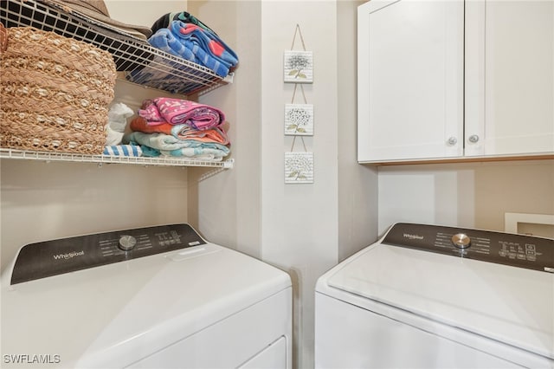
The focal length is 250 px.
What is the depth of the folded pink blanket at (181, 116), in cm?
112.4
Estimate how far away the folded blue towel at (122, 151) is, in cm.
100.2
